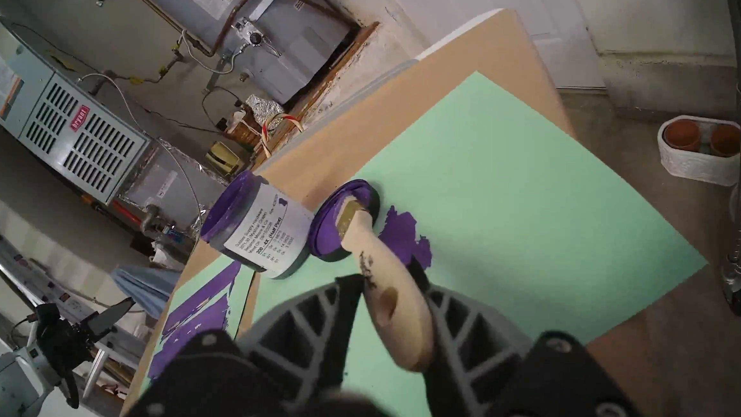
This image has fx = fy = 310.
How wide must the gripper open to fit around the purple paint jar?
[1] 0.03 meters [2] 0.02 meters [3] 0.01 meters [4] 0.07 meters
[4] 0.07 meters
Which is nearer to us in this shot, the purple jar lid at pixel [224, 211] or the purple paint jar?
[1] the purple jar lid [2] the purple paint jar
[2] the purple paint jar
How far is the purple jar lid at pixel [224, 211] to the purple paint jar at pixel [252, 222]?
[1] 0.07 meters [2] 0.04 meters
[1] 0.07 meters
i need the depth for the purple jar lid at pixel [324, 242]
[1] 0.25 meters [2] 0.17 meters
[1] 0.25 meters
